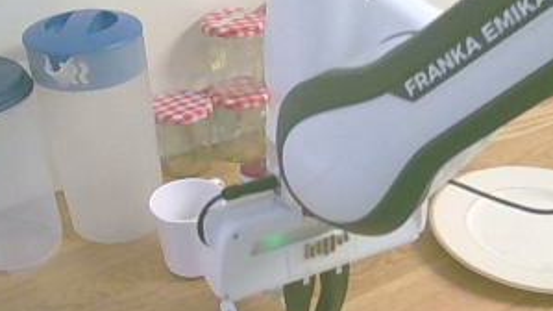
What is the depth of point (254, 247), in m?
0.561
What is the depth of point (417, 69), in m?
0.352
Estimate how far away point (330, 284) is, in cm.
63.1
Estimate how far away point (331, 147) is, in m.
0.386
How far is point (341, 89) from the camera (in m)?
0.380
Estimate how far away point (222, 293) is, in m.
0.568
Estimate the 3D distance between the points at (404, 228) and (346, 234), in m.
0.060
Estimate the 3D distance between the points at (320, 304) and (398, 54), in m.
0.330
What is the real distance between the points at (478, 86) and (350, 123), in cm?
7.0
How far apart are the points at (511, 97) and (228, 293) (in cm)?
30.1
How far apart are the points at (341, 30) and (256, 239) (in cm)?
17.4
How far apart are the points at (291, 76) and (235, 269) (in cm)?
15.7
